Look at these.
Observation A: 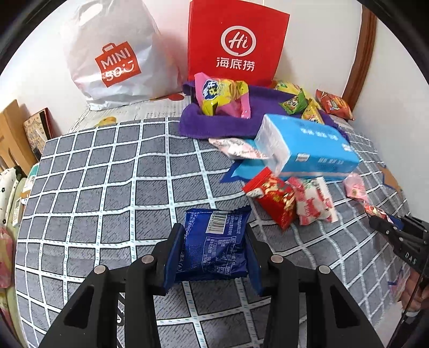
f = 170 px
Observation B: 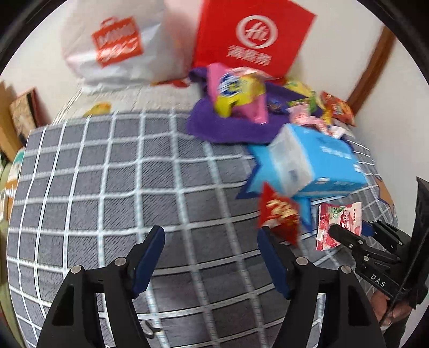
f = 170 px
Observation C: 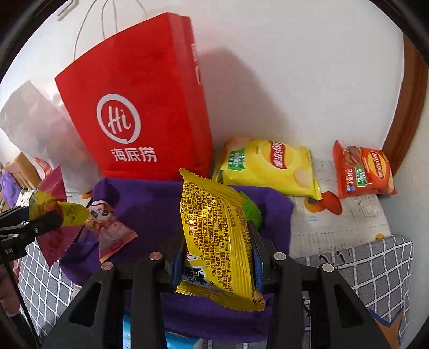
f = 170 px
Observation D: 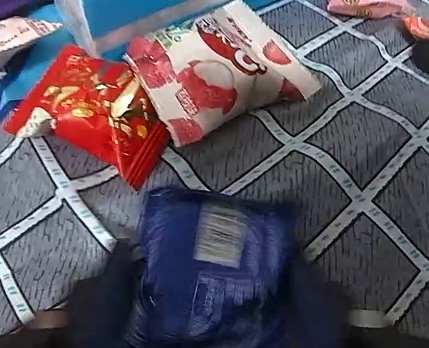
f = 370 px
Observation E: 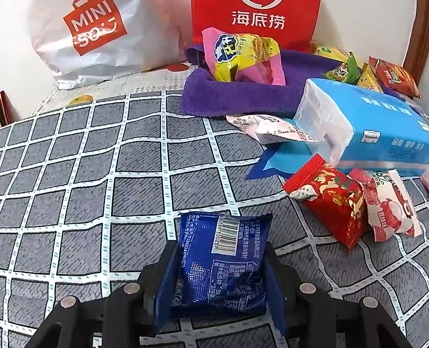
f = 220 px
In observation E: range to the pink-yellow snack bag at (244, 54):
20.3 centimeters
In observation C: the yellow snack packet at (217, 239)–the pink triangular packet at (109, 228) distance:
20.4 centimeters
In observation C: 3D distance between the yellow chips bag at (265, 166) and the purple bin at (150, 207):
20.7 centimeters
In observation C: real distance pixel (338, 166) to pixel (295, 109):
14.2 centimeters
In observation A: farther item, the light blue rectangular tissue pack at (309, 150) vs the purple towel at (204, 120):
the purple towel
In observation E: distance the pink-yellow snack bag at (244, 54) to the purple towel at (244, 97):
5.2 centimeters
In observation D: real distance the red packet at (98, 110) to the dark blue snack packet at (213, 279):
7.5 centimeters
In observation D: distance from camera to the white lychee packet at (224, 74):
14.0 centimeters
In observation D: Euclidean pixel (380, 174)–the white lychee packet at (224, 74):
7.3 centimeters
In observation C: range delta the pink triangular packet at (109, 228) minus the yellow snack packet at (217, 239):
11.9 centimeters
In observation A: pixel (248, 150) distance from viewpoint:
20.1 centimeters
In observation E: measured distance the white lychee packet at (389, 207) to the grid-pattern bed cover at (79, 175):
24.3 centimeters
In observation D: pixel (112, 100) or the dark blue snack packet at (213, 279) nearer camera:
the dark blue snack packet at (213, 279)
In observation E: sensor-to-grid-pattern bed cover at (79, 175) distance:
16.0 centimeters
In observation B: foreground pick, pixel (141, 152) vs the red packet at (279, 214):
the red packet at (279, 214)
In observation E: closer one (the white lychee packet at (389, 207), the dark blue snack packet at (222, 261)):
the dark blue snack packet
